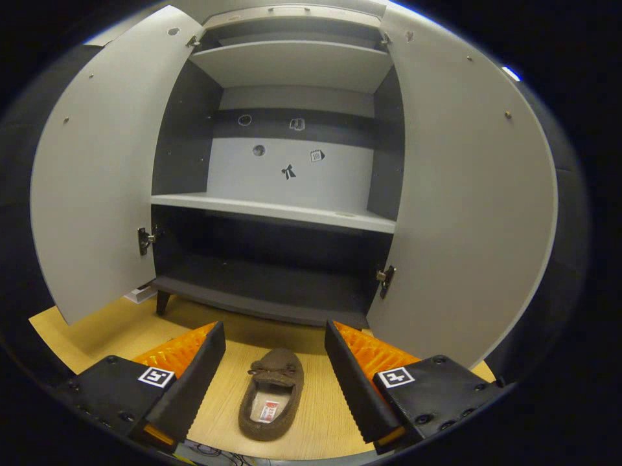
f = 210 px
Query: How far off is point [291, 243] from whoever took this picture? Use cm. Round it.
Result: Approx. 59 centimeters
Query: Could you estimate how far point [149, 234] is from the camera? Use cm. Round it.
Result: Approx. 33 centimeters
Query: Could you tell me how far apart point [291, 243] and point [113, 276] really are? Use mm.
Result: Approx. 460 millimeters
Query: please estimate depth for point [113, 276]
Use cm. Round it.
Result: Approx. 23 centimeters
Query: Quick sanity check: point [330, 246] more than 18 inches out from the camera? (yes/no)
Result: Yes
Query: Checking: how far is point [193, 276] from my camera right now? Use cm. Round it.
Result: Approx. 40 centimeters
